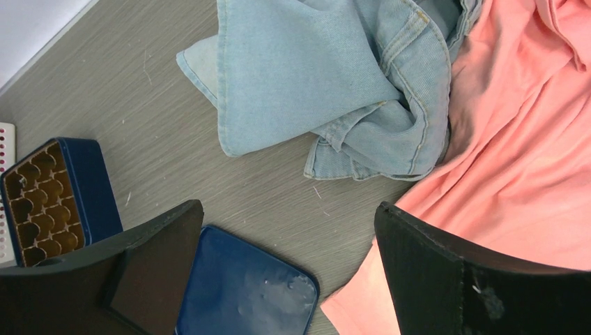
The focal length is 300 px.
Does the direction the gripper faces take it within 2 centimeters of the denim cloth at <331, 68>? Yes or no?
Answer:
no
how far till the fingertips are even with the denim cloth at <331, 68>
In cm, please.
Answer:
approx. 14.5 centimeters
